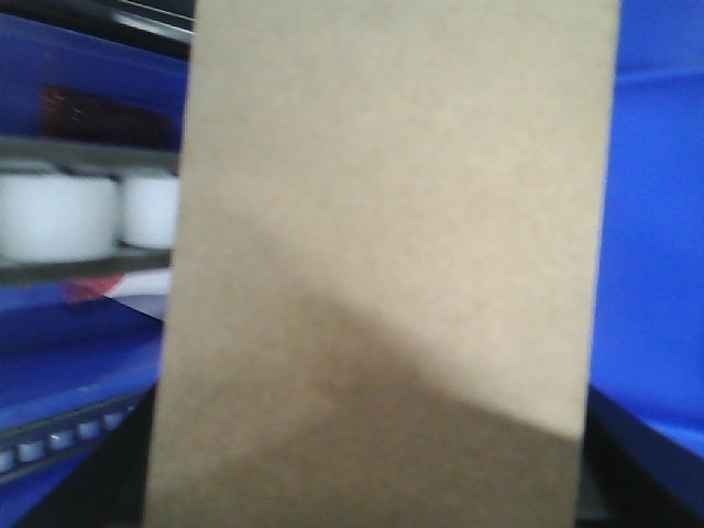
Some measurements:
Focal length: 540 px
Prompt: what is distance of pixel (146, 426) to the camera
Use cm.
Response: around 8.9 centimeters

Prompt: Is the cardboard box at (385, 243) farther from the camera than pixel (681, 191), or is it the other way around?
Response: pixel (681, 191)

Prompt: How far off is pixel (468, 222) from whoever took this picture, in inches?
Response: around 3.0 inches

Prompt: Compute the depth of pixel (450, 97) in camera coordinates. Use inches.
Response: around 3.0 inches

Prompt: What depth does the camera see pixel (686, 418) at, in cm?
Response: around 21.1 centimeters

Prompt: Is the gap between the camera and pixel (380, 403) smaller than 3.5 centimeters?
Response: no

